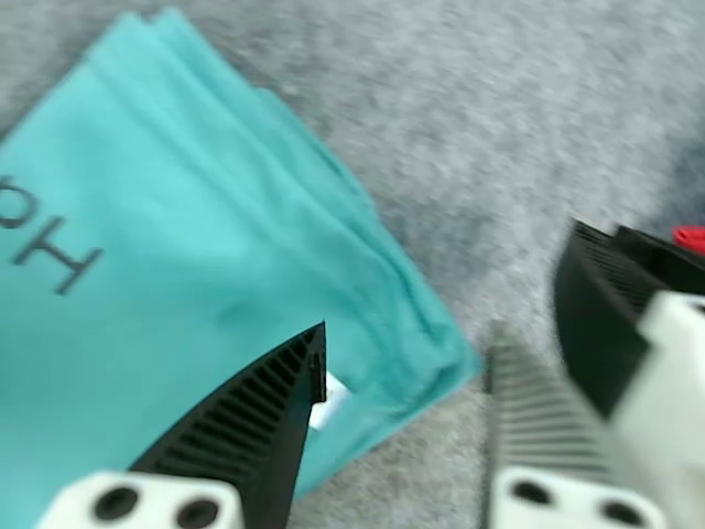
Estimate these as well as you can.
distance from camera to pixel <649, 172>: 17.5 cm
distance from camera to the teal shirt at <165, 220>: 15.6 cm
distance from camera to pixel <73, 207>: 15.3 cm
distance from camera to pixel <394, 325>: 16.6 cm
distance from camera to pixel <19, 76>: 14.6 cm
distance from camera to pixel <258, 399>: 9.9 cm
